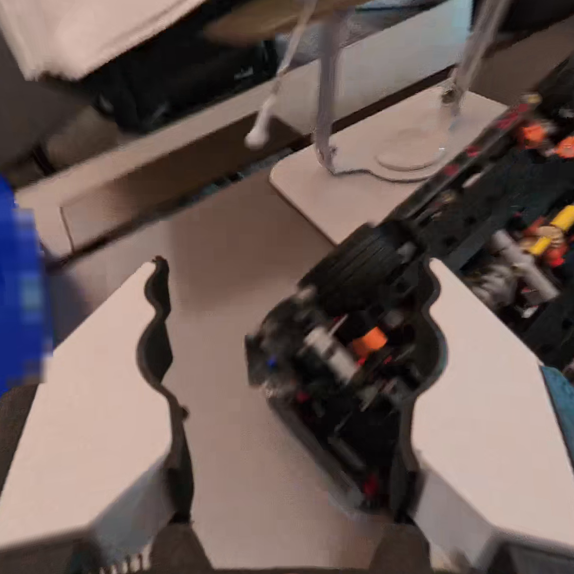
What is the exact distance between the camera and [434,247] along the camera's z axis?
18.9 cm

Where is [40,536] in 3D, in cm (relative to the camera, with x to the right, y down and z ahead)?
(-3.4, 3.4, 5.9)

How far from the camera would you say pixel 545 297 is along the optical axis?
19.9 centimetres

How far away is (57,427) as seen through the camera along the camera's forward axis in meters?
0.075

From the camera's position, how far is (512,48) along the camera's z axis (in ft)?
1.637

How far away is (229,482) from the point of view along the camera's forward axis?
23.4cm

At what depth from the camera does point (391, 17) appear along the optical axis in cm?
253.5

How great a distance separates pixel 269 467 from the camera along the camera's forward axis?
9.26 inches

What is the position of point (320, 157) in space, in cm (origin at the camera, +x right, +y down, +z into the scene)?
(3.0, -11.3, 39.0)

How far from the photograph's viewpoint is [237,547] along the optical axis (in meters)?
0.212

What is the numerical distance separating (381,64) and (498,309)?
446 mm

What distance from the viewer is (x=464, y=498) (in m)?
0.062

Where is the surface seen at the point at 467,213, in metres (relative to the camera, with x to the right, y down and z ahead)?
(0.083, -0.033, 0.199)
